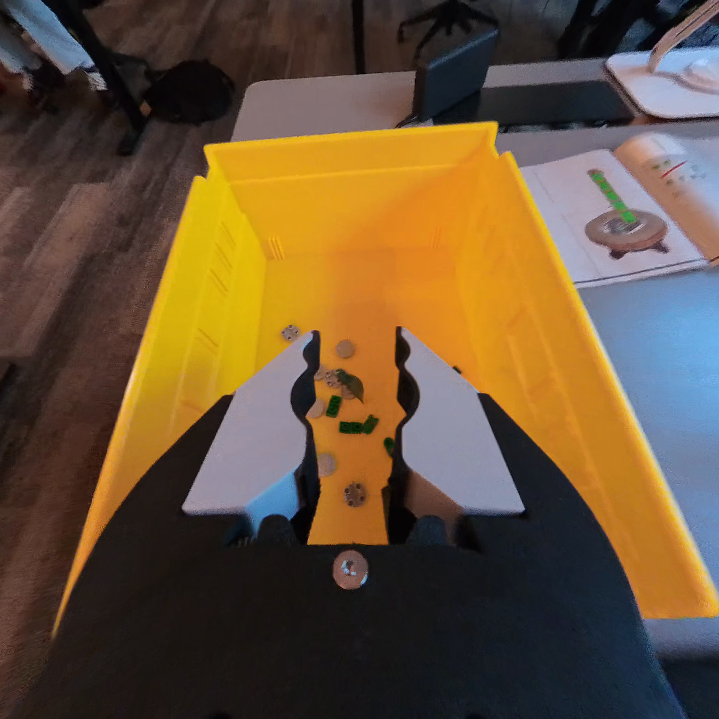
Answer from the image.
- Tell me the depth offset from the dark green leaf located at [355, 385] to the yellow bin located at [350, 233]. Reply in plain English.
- by 0.05 metres
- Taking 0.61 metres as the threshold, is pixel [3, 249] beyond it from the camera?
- Yes
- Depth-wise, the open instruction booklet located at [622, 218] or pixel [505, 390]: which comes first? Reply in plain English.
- Pixel [505, 390], it seems.
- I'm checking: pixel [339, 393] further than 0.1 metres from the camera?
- Yes
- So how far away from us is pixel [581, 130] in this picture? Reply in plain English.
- Roughly 0.38 metres from the viewpoint.
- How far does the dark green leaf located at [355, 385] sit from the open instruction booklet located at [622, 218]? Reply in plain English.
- It's about 0.32 metres.
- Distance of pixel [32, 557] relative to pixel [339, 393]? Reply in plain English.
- Roughly 1.17 metres.
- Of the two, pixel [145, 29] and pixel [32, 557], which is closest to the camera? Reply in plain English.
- Pixel [32, 557] is nearer the lens.
